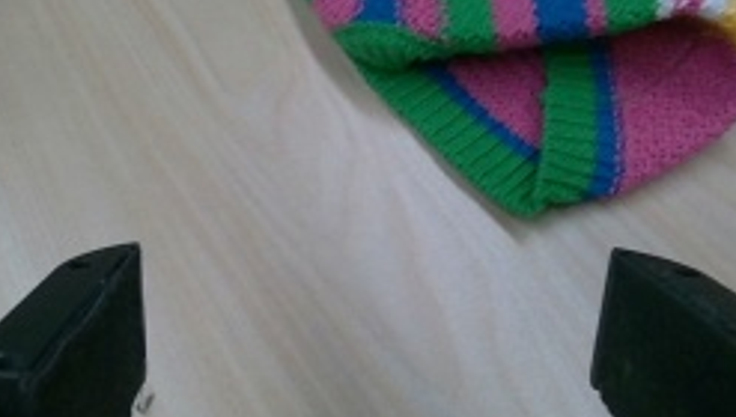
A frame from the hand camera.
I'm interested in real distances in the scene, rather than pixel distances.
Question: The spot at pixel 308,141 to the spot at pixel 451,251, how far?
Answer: approximately 60 millimetres

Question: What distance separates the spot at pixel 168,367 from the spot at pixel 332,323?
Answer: approximately 49 millimetres

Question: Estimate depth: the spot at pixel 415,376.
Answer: approximately 181 millimetres

